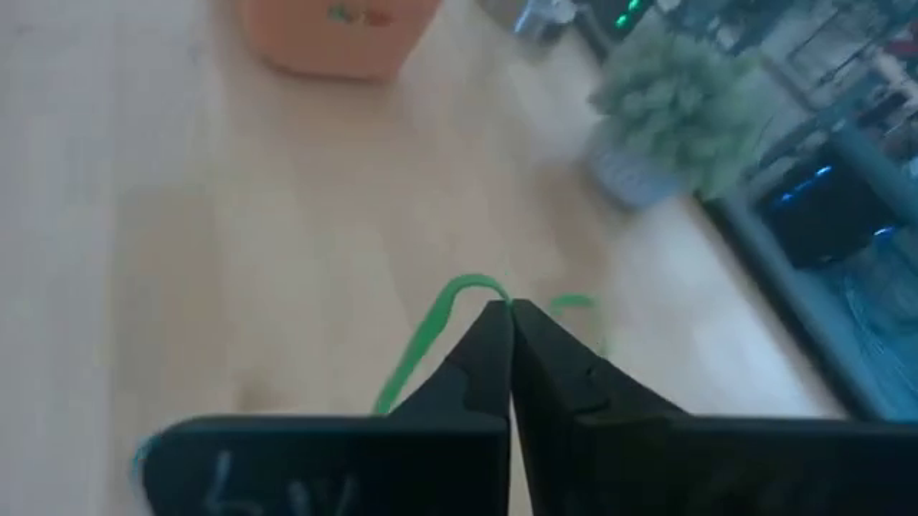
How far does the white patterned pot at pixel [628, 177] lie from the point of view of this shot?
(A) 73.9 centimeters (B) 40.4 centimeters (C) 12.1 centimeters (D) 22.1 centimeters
(B) 40.4 centimeters
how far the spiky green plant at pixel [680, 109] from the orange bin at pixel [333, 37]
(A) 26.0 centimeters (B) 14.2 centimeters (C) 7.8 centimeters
(A) 26.0 centimeters
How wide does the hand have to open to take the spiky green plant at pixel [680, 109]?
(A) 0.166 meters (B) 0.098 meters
(B) 0.098 meters
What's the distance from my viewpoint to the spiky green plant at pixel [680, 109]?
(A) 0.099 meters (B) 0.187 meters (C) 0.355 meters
(C) 0.355 meters
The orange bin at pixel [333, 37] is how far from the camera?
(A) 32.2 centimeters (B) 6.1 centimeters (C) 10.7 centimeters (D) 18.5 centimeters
(A) 32.2 centimeters
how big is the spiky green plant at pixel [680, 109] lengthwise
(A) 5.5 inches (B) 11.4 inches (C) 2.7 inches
(A) 5.5 inches
